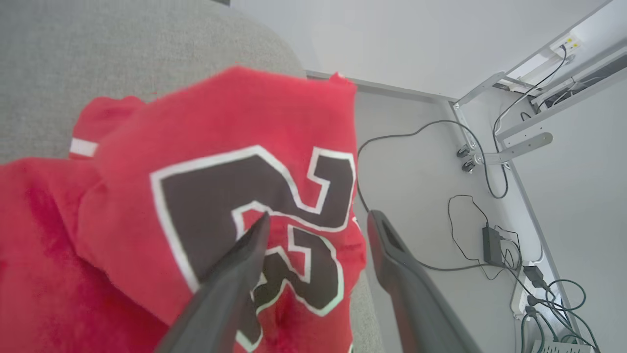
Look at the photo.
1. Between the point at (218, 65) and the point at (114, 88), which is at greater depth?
The point at (218, 65)
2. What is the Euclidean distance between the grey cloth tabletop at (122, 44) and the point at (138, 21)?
1.5 inches
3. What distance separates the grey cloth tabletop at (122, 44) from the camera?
8.0 inches
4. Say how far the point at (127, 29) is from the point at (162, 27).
1.2 inches
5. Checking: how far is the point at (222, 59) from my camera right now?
9.9 inches
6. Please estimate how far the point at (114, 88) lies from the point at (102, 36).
2.3 inches
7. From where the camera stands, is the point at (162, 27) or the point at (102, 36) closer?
The point at (102, 36)
